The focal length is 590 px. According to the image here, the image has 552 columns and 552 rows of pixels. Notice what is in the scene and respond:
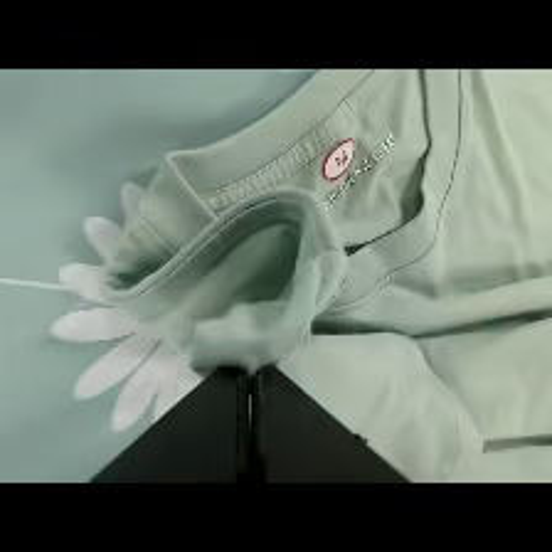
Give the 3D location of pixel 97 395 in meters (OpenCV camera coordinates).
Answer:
(-0.068, 0.047, 0.251)

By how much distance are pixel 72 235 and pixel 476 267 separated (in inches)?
8.96

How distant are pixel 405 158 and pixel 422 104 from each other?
31mm

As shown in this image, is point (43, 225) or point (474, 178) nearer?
point (43, 225)

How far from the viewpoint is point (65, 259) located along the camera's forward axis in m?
0.240

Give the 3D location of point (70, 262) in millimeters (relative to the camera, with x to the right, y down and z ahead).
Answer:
(-76, -9, 241)

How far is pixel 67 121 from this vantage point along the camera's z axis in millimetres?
237

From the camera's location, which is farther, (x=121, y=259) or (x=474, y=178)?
(x=474, y=178)

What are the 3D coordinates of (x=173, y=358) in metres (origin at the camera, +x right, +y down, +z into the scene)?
(-0.038, 0.033, 0.267)

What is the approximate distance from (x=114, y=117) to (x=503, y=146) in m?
0.220

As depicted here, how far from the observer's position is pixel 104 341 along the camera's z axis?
250 millimetres

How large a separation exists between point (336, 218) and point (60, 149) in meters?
0.137

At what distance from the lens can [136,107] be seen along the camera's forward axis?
25.0 cm

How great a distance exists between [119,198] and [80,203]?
0.016m

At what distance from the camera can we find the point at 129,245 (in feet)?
0.801

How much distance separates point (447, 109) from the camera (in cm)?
32.0

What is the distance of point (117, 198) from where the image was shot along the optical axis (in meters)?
0.248

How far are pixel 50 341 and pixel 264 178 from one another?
0.122m

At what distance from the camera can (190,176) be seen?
0.259 meters

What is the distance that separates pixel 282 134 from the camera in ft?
0.916

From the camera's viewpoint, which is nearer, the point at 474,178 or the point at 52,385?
the point at 52,385
